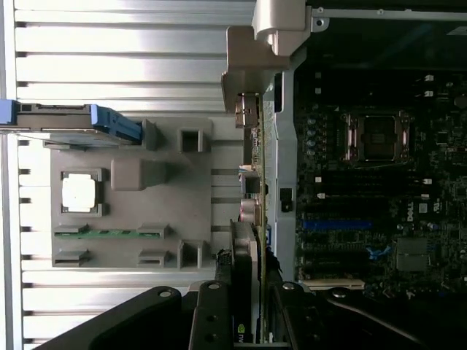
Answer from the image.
**I'd like to know the width of the processor socket at (x=376, y=138). Give it in centimetres. Answer in JSON.**
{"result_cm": 9}

**Work out how far the processor socket at (x=376, y=138) is from the camera's viewpoint. Give it in centimetres. Answer in JSON.**
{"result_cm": 38}

